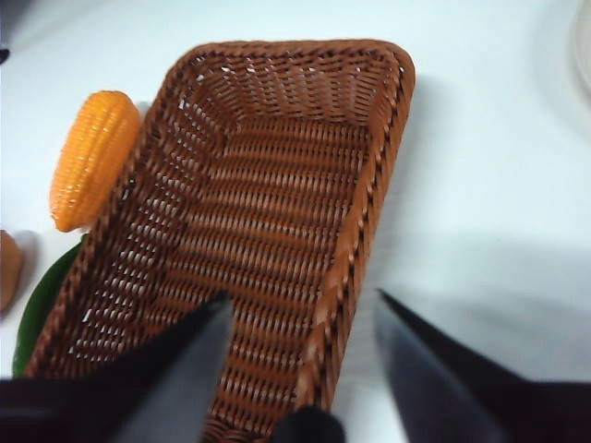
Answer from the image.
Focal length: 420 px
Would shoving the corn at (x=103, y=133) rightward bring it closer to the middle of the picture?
yes
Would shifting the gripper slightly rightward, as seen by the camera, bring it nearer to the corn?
no
